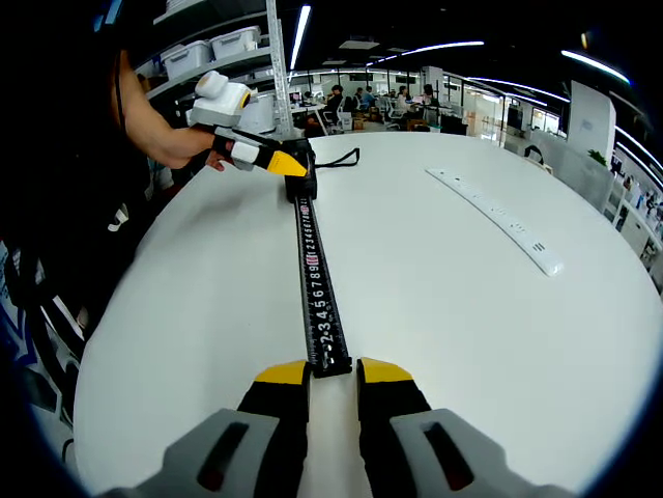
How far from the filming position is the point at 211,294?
0.600 ft

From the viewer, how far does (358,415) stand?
0.321ft

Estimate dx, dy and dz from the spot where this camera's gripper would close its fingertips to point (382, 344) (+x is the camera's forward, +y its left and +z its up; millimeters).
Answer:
(13, -28, 1)

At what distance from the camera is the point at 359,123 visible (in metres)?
4.235

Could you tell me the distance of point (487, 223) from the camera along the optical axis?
23.4cm

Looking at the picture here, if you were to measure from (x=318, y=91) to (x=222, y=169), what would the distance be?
636.5cm

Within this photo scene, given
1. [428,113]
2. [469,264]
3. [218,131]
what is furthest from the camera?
[428,113]

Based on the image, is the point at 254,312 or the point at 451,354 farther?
the point at 254,312

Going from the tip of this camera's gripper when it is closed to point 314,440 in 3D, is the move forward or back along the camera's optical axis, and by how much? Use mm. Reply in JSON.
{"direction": "back", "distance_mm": 33}

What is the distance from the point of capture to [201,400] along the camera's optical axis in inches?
4.20

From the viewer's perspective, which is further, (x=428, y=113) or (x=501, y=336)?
(x=428, y=113)

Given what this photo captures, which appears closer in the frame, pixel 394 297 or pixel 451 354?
pixel 451 354

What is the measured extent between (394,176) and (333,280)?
0.251 m

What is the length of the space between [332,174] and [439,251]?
0.817ft

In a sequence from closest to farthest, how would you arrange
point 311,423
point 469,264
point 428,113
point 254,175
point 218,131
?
point 311,423
point 469,264
point 218,131
point 254,175
point 428,113

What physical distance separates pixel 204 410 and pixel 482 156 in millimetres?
766

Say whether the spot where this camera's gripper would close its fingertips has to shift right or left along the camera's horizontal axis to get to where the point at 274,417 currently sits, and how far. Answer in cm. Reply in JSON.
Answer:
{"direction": "left", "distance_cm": 2.4}

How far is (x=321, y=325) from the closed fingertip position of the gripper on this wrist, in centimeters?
2.5

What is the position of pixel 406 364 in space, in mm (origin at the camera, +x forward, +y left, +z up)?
(125, -47, -71)

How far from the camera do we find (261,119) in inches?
45.49

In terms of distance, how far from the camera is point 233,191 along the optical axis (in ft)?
1.223

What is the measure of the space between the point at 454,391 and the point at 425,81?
679.0cm

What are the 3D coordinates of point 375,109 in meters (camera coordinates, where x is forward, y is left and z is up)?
(4.714, -1.048, 3.786)

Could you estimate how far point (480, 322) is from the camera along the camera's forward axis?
0.138 meters

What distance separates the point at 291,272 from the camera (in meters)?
0.198

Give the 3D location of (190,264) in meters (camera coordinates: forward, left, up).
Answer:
(0.220, 0.173, -0.010)

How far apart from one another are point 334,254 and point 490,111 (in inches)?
261.29
